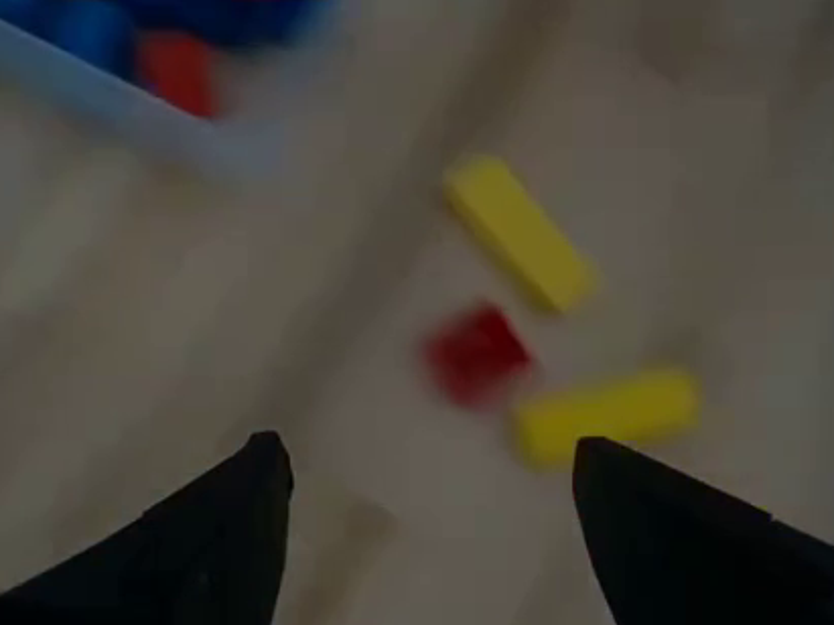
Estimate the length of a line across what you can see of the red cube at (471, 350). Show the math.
True span ~ 3.1 cm
Edge pixels: (449, 323), (500, 386)
Apparent span = sqrt((500 - 449)**2 + (386 - 323)**2) = 81 px
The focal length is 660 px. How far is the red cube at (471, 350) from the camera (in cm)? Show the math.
Distance from the camera = focal length * true span / apparent span = 660 * 3.1 / 81 = 25.3 cm
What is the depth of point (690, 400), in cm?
27.0
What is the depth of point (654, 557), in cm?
8.3
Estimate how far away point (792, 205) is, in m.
0.309
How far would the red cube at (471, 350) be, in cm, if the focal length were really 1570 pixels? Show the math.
Distance from the camera = focal length * true span / apparent span = 1570 * 3.1 / 81 = 60.1 cm
